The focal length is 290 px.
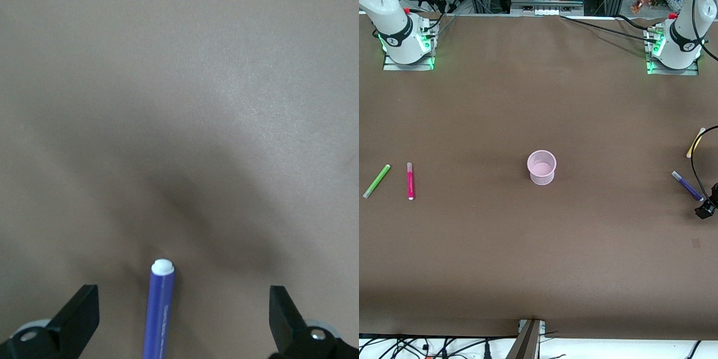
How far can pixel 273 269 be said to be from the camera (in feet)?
0.605

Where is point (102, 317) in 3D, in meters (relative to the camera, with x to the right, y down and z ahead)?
(-0.055, 0.099, 0.211)

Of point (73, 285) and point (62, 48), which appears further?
point (73, 285)

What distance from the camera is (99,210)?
7.80 inches

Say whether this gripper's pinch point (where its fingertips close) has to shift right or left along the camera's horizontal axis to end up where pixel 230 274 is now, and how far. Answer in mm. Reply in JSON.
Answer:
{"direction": "right", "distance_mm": 31}

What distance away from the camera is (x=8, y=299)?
22.1 cm

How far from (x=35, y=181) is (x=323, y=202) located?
18.9 centimetres

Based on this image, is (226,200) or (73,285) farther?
(73,285)

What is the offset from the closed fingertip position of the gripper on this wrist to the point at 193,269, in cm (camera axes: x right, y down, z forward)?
(0.6, -0.4, 3.0)

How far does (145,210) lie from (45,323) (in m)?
0.114

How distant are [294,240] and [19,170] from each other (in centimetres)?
18.8

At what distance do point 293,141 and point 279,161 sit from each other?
0.56 inches

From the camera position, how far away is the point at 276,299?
0.130m

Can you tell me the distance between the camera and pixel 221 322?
0.196m

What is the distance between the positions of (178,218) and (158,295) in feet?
0.173

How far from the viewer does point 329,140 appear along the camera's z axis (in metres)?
0.167

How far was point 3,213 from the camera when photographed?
0.690 ft

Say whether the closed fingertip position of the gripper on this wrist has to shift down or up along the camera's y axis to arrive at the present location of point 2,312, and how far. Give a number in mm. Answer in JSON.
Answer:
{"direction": "down", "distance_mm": 34}

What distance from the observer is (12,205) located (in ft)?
0.684

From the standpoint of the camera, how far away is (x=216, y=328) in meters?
0.197

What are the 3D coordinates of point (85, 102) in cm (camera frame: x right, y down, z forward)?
(-5.9, -4.8, 18.9)

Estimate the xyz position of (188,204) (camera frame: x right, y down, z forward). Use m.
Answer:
(0.006, 0.016, 0.187)

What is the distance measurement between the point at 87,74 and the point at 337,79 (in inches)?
5.93

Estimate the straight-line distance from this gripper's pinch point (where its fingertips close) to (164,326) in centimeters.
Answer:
5.0
